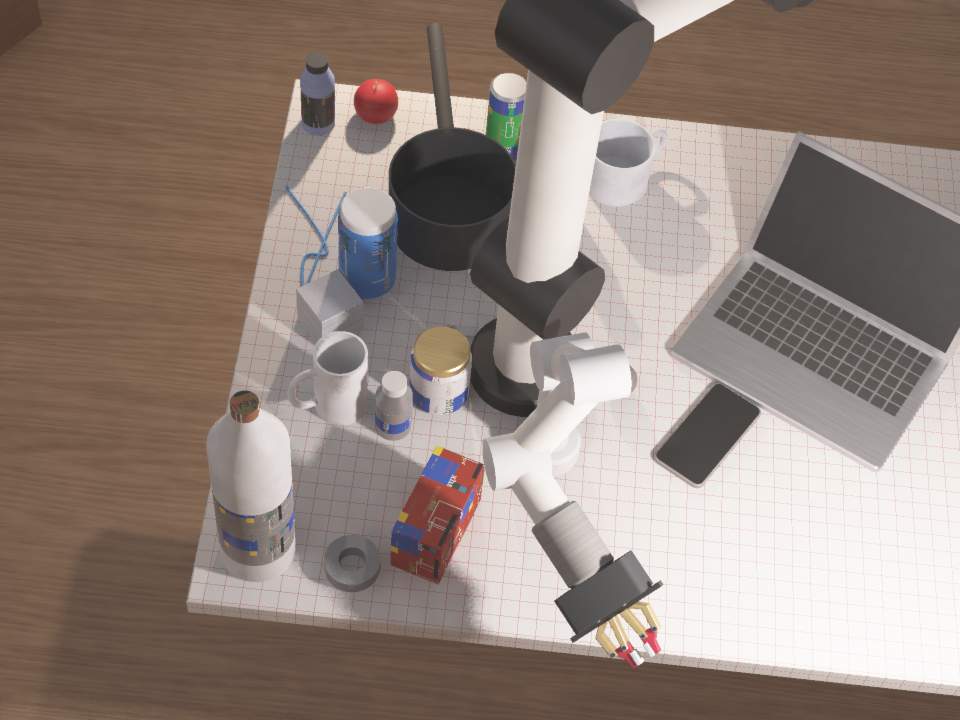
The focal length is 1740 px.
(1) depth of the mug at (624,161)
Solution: The mug at (624,161) sits about 2.41m away.
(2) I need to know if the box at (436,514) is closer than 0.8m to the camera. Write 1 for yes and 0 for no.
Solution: 0
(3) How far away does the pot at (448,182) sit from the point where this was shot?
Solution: Estimated at 2.36m.
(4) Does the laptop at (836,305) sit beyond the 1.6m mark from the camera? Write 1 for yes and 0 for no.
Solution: 1
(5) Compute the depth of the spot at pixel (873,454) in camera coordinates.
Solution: Somewhere near 2.14m.
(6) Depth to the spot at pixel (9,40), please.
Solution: Roughly 3.33m from the viewpoint.
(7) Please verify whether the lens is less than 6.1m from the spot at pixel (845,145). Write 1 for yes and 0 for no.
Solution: 1
